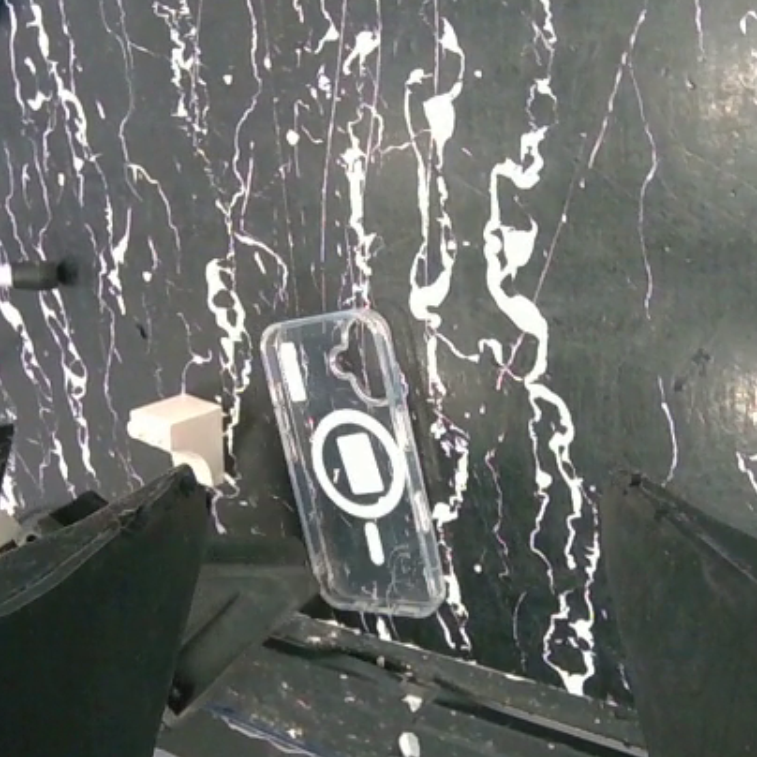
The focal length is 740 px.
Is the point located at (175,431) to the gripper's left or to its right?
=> Left.
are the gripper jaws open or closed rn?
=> The jaws are open, with a wide gap between them.
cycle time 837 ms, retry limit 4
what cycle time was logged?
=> The logged cycle time is 837 ms.
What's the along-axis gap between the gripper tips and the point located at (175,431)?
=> 15.1 centimeters.
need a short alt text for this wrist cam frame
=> View from between two dark gripper jaws of a clear phone case with a white ring on a black marble-patterned surface.
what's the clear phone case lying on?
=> It's lying on a dark surface with white, marble-like veins.
